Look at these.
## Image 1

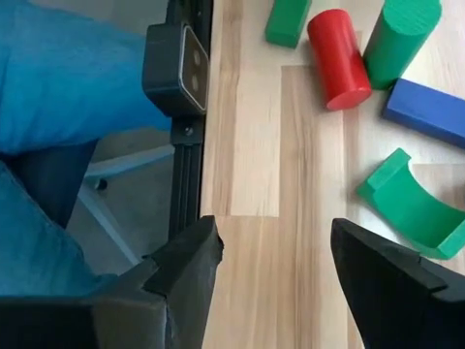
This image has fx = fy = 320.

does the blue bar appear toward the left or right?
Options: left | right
right

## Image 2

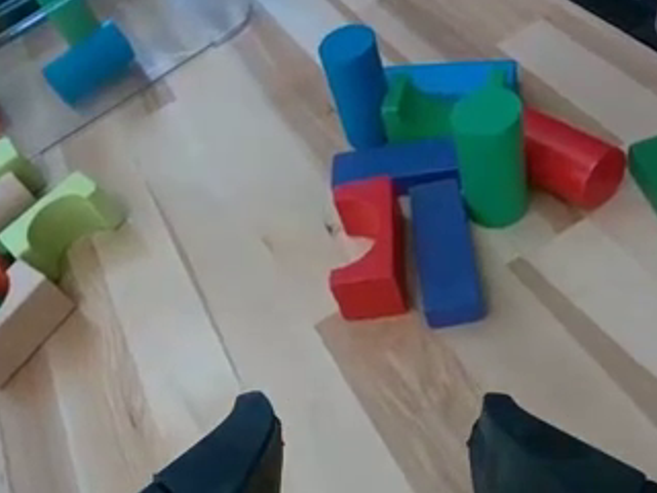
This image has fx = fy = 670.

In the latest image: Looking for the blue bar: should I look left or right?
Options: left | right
right

